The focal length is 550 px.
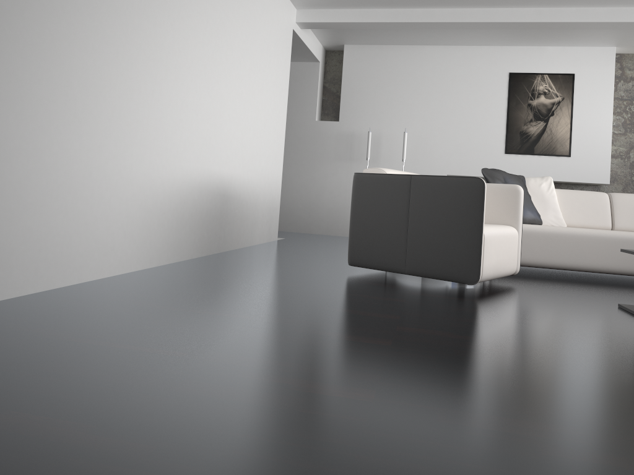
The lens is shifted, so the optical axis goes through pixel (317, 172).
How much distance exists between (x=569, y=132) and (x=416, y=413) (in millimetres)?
6019

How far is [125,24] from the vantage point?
9.18 feet

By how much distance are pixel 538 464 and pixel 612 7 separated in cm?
530

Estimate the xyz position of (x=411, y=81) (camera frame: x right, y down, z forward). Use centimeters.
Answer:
(120, -115, 693)

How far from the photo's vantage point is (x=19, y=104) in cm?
212

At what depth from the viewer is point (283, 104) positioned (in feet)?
18.5

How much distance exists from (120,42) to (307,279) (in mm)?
1633

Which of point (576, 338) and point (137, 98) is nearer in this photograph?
point (576, 338)

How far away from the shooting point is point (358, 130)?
7041 millimetres

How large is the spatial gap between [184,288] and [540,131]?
5.27 metres

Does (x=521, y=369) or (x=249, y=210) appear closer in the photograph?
(x=521, y=369)

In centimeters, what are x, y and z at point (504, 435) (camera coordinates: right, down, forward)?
(40, 56, 117)

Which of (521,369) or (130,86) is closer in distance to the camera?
(521,369)

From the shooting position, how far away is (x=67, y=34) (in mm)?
2368

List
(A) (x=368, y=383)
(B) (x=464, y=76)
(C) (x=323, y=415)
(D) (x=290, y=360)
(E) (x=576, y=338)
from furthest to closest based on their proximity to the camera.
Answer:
(B) (x=464, y=76)
(E) (x=576, y=338)
(D) (x=290, y=360)
(A) (x=368, y=383)
(C) (x=323, y=415)

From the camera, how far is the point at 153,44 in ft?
10.1

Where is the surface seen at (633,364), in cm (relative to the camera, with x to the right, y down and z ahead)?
(105, 64, 181)

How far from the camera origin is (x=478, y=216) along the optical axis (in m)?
3.07

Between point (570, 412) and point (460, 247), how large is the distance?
5.90 feet

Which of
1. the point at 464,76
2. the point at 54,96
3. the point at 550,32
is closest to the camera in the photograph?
the point at 54,96

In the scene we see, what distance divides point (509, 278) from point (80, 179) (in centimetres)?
290

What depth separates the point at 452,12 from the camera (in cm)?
556

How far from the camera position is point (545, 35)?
20.4 feet
